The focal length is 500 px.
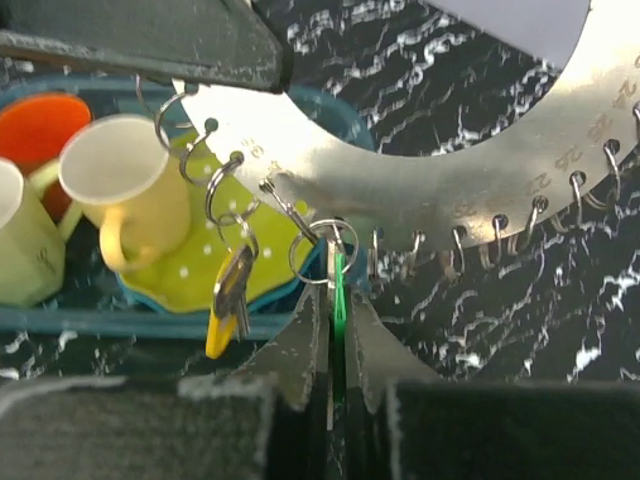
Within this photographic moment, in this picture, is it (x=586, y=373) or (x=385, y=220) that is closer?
(x=385, y=220)

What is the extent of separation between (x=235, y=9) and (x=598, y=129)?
10.1 cm

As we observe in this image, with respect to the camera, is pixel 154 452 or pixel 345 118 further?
pixel 345 118

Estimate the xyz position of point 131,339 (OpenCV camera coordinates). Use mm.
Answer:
(-158, 83, 424)

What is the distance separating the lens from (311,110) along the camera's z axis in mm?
467

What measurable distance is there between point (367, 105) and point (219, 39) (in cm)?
47.8

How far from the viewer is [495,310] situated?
44.1cm

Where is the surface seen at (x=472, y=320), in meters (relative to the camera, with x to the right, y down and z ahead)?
(0.136, 0.071, 0.435)

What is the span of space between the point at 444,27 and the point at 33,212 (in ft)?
1.84

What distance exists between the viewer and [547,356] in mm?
417

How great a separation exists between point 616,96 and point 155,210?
0.32 m

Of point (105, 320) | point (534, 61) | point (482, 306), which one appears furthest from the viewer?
point (534, 61)

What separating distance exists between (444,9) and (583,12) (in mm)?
196

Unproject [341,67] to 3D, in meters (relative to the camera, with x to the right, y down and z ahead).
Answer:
(0.027, -0.218, 0.619)

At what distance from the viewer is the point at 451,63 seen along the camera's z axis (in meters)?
0.63

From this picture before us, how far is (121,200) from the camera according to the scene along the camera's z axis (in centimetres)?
34.4

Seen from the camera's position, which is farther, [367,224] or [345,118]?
[345,118]

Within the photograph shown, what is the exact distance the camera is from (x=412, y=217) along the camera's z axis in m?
0.14

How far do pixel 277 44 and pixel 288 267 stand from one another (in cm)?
30.4

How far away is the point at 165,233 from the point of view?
409 millimetres

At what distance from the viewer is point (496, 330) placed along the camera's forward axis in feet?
1.41

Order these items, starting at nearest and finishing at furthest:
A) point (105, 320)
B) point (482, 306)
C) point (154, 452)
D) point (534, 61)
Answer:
point (154, 452) < point (105, 320) < point (482, 306) < point (534, 61)

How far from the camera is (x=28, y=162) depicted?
418 mm
